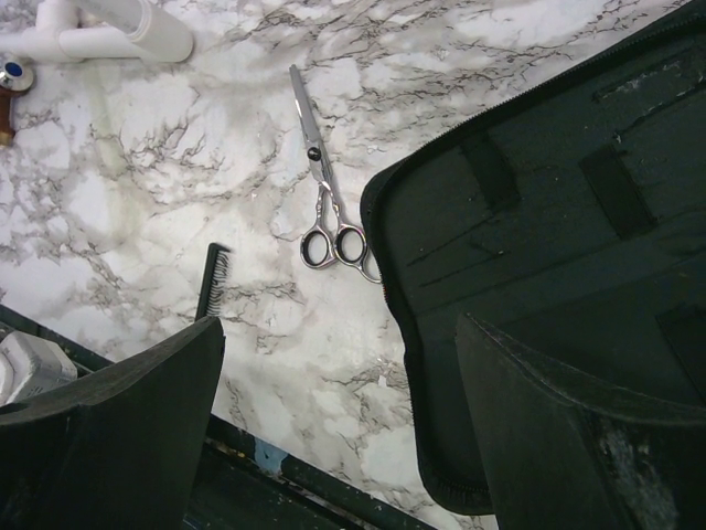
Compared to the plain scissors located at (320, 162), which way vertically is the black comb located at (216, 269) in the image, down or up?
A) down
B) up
A)
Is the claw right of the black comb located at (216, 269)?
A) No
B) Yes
B)
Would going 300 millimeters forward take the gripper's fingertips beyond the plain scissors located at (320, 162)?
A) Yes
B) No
A)
